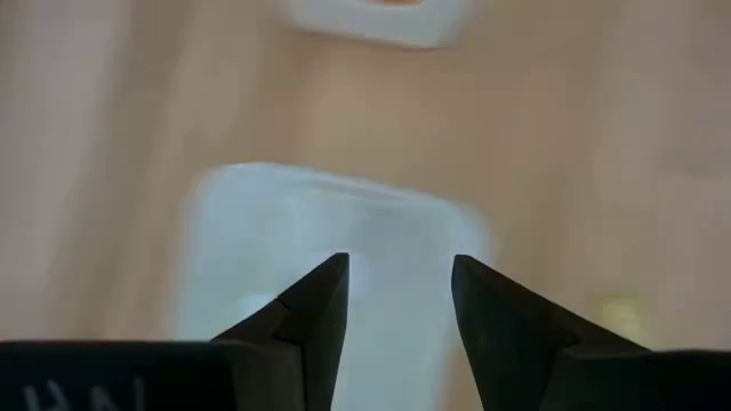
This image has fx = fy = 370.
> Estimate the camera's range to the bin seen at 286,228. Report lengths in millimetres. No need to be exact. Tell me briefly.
248mm.
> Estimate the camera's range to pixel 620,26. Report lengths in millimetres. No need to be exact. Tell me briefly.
249mm.
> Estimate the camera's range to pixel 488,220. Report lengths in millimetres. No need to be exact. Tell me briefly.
246mm.
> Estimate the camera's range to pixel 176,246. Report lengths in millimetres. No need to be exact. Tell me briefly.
249mm.
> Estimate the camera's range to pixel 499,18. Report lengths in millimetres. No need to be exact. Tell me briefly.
251mm.
